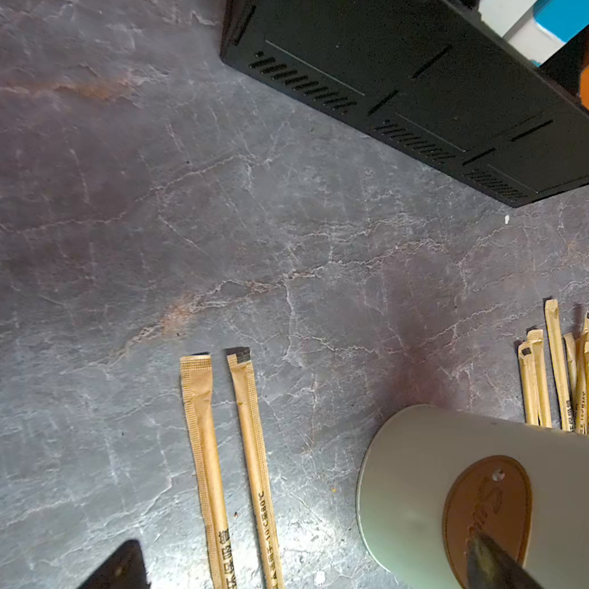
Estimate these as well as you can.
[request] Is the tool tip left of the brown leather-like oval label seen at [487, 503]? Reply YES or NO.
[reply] YES.
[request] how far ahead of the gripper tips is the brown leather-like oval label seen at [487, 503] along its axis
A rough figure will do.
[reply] 0.06 m.
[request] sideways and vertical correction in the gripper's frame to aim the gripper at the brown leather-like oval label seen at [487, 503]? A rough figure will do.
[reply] Right 0.08 m; down 0.05 m.
